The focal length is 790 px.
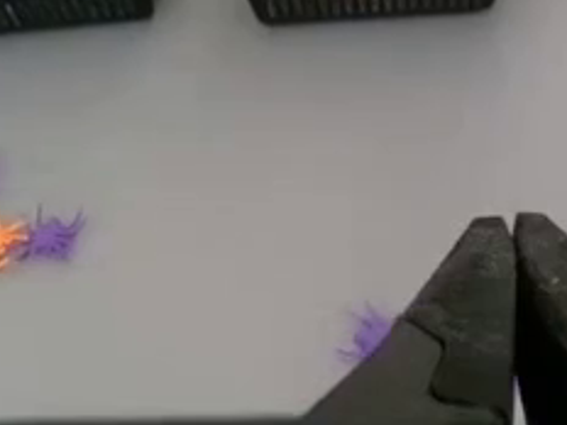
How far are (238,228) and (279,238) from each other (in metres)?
0.019

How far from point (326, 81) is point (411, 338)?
33.9cm

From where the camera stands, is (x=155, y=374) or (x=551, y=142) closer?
(x=155, y=374)

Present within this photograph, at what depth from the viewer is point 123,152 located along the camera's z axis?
38.8cm

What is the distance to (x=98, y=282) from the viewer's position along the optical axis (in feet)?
1.109

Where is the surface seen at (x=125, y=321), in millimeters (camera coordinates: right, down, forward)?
(-58, 40, 323)

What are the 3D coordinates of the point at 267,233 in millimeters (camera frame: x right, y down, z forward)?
(-5, 8, 341)

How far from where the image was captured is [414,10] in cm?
42.3

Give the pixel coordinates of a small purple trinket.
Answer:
(362, 333)

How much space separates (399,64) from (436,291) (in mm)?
336

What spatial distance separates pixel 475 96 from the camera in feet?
1.239

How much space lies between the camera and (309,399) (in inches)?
11.26

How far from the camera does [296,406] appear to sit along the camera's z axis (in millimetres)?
285

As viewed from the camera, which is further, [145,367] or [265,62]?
[265,62]

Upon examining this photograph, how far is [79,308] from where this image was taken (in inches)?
12.99

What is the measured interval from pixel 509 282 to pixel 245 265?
25.3 cm

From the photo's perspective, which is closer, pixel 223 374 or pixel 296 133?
pixel 223 374

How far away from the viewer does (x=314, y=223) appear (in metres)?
0.341
